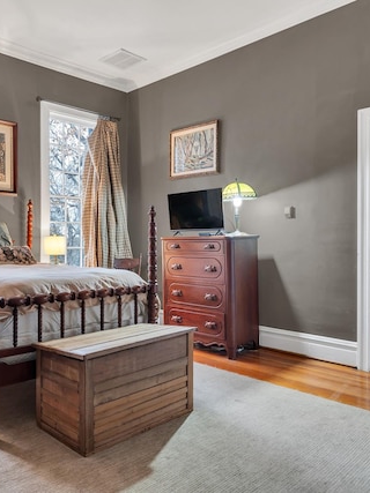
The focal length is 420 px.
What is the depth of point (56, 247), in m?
4.75
